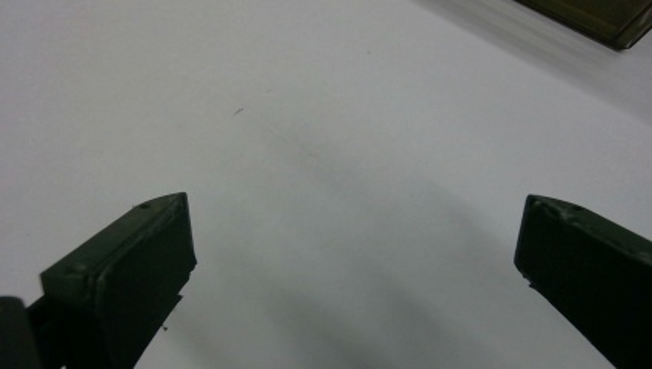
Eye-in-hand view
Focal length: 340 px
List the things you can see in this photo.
Two dark gripper fingers, a pale flat surface, and part of a dark brownish object in the top right corner.
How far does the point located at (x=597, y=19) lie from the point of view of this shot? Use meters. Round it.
0.19
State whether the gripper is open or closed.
The gripper is open, with a wide gap between its fingers.
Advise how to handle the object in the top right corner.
Bring it fully into view before grasping.
